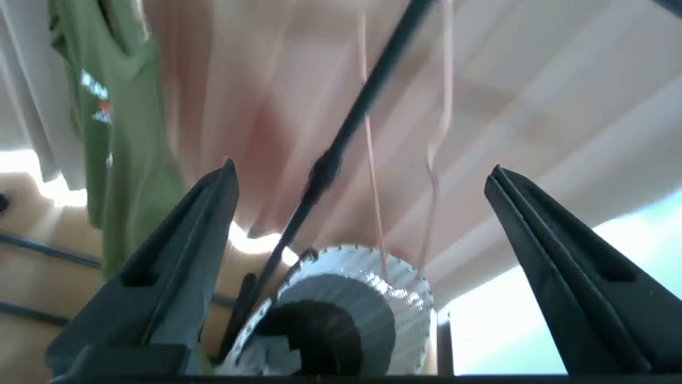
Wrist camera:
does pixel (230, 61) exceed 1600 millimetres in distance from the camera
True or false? False.
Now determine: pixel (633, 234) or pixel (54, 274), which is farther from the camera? I think pixel (54, 274).
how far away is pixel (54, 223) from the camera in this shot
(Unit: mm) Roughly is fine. That's 911 millimetres.
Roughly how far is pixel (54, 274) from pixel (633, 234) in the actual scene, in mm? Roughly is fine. Close to 1375 millimetres.
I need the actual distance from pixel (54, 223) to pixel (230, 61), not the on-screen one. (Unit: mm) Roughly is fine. 693 millimetres or so.
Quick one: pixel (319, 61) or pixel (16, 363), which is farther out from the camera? I think pixel (16, 363).
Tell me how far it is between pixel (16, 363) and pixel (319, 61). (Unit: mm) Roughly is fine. Close to 937 millimetres.
